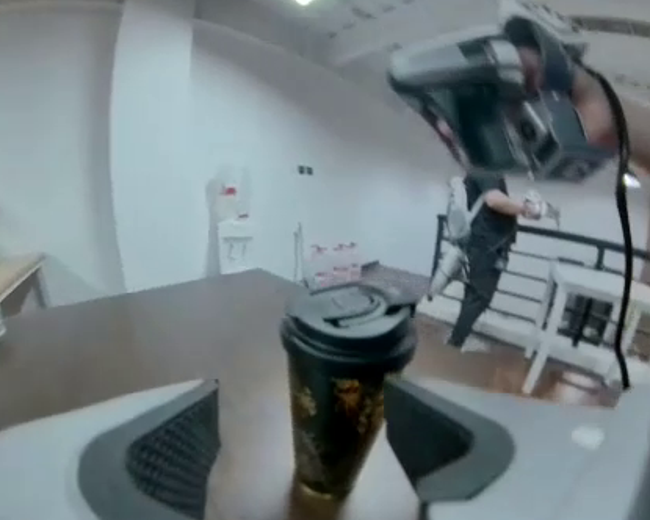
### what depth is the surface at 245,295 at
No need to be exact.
about 62 centimeters

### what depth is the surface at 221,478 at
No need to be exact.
about 17 centimeters

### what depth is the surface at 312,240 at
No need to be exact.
about 266 centimeters

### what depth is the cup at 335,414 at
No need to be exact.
about 14 centimeters

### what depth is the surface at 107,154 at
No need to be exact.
about 109 centimeters

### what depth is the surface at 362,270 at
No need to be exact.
about 354 centimeters

